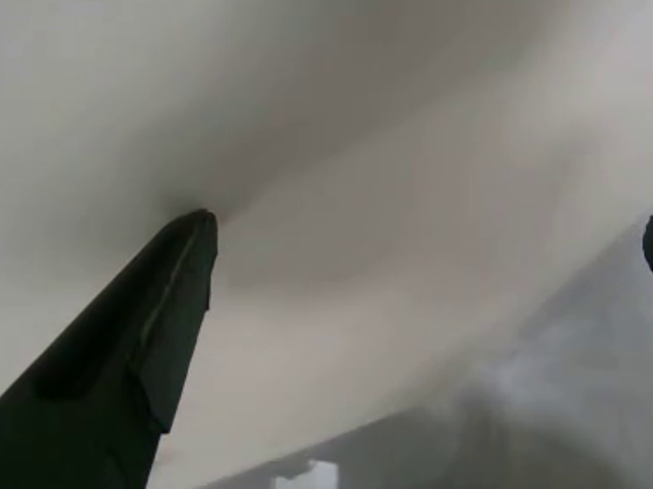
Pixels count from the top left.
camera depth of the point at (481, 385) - 69cm
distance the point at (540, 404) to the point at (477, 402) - 8cm
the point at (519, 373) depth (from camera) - 66cm
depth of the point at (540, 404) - 65cm
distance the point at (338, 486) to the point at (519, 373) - 29cm
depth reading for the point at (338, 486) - 77cm
